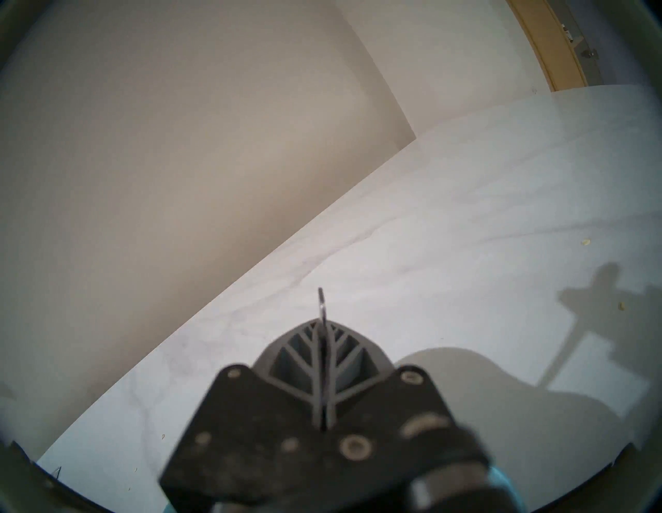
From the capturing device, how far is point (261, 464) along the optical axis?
0.140ft

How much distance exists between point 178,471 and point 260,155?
0.92 meters

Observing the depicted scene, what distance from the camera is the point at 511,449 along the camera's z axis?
0.11 metres

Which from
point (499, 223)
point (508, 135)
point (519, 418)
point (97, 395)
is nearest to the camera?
point (519, 418)

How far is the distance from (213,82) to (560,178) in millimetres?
941

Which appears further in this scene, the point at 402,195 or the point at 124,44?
the point at 124,44

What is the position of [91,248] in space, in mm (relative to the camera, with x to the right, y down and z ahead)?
(-762, -17, 697)

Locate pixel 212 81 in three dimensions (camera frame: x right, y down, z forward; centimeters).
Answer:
(-37.3, -56.5, 74.3)

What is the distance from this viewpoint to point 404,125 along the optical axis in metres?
1.02

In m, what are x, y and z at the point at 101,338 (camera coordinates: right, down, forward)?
(-0.790, 0.296, 0.747)

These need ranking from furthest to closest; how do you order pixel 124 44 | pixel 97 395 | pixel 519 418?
pixel 97 395 → pixel 124 44 → pixel 519 418

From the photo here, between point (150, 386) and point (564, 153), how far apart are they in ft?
2.80

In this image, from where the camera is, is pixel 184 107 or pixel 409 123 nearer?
pixel 184 107

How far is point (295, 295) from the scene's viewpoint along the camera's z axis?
1.419ft

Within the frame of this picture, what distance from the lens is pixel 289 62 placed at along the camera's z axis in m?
0.81

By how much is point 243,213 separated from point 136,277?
16.37 inches

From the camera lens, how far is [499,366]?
0.15 metres

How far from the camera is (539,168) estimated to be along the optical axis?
296 millimetres

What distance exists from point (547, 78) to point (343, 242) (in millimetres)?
782

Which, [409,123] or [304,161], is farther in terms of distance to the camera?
[409,123]

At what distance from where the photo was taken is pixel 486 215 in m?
0.29

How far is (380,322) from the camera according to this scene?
0.26 m

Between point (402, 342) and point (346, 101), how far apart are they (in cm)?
95.6
